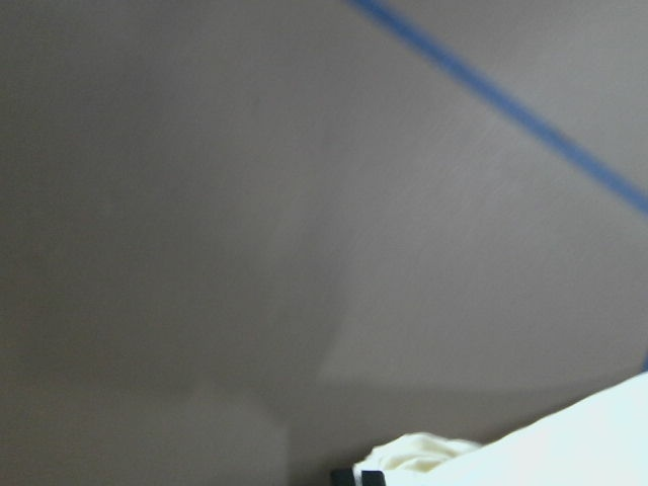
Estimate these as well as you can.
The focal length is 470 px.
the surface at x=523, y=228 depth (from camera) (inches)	9
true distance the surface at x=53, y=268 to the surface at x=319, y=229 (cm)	11
